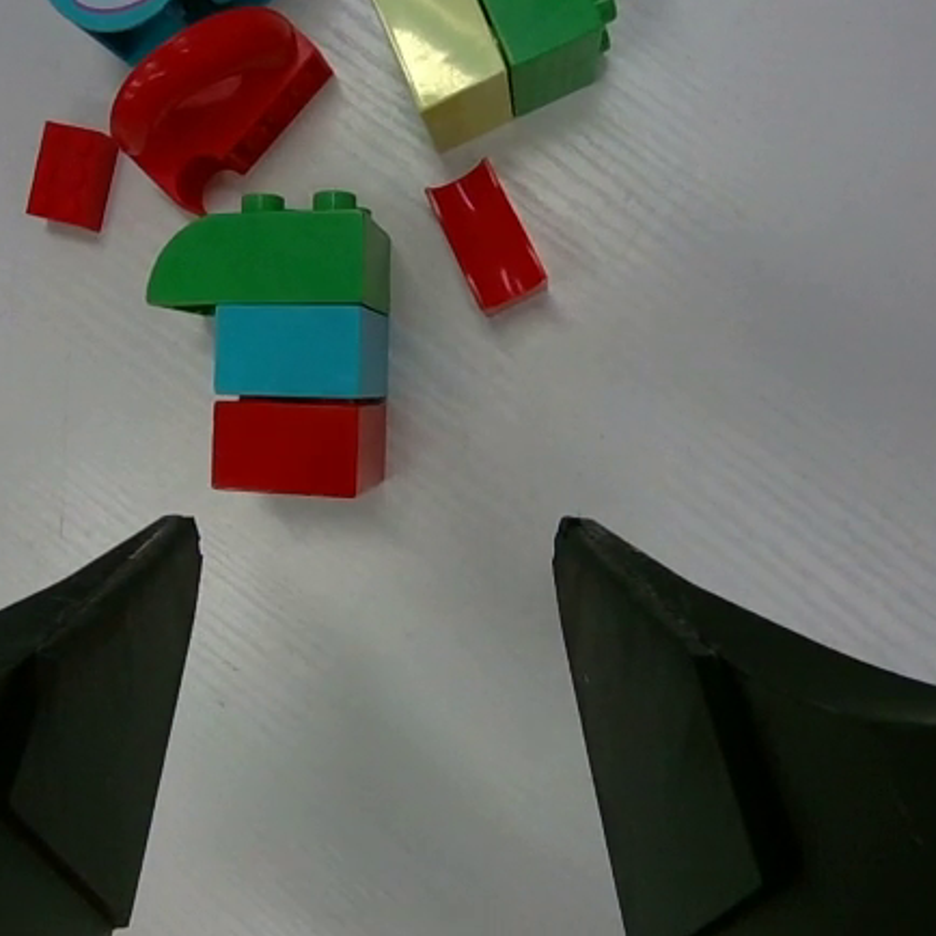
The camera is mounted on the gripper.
Q1. If the green lego at 548,16 drifted to the left in the image and the red lego at 74,167 didn't move, would the two get closer horizontally?
A1. Yes.

Q2. Which side of the green lego at 548,16, right or left in the camera view, faces away from the red lego at 74,167?
A2. Right.

